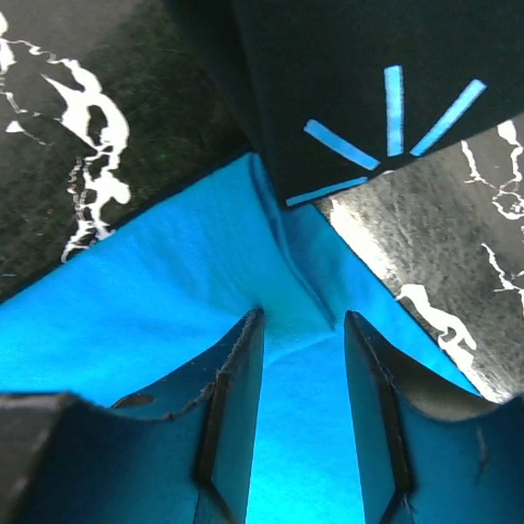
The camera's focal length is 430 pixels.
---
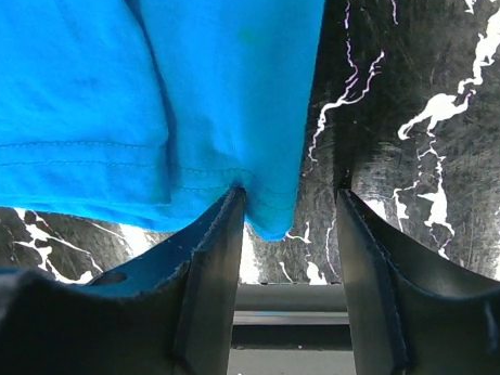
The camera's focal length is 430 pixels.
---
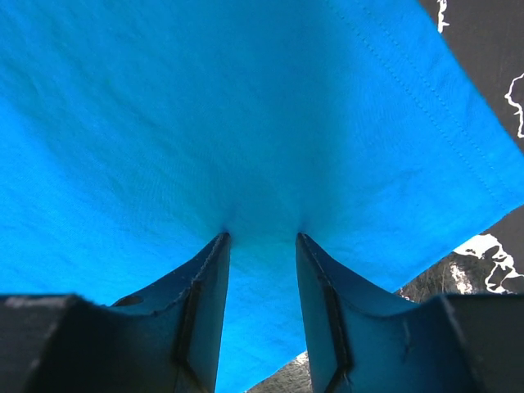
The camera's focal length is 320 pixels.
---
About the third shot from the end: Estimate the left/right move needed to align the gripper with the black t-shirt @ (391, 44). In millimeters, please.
Right: 18 millimetres

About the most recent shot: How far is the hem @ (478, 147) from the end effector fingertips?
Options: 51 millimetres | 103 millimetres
103 millimetres

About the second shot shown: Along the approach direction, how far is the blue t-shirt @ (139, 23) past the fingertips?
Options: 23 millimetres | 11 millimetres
23 millimetres

